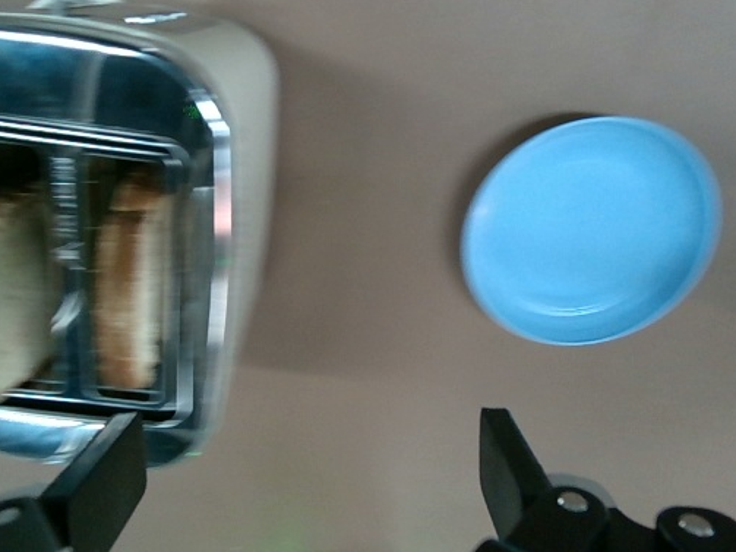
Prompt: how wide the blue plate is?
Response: Somewhere near 20.4 centimetres.

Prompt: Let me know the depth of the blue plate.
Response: 46.2 centimetres, roughly.

